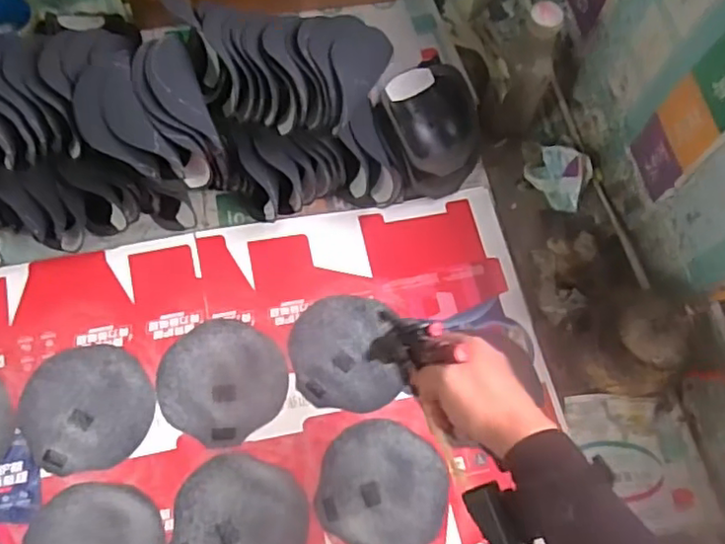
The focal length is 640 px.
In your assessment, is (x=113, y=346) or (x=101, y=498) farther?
(x=113, y=346)

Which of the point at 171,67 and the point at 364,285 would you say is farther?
the point at 364,285

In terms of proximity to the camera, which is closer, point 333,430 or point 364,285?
point 333,430

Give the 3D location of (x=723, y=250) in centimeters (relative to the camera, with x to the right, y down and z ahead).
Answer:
(40.0, -2.2, 72.4)

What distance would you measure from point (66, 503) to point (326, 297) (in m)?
0.382

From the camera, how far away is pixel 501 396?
19.34 inches

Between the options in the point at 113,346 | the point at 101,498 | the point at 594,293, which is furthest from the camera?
the point at 594,293

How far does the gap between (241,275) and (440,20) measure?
56.6cm

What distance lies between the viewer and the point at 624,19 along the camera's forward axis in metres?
0.842

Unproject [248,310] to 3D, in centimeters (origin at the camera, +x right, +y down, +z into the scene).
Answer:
(-14.5, 5.0, 79.6)

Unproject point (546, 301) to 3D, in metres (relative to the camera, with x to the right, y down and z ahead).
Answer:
(0.238, 0.040, 0.834)

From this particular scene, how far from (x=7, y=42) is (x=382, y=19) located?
571 millimetres

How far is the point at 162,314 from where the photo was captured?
30.84 inches

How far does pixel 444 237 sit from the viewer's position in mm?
879

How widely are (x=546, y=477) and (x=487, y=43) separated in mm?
777

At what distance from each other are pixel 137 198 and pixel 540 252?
0.531 m

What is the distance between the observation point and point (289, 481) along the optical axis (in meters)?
0.708

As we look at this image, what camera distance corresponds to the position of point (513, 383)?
0.509 meters

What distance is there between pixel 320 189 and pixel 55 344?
38.0 cm

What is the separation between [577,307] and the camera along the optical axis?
2.716ft

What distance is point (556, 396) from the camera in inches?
30.88

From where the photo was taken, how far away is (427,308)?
2.701 feet

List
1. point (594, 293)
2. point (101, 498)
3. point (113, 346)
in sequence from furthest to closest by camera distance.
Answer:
point (594, 293) → point (113, 346) → point (101, 498)
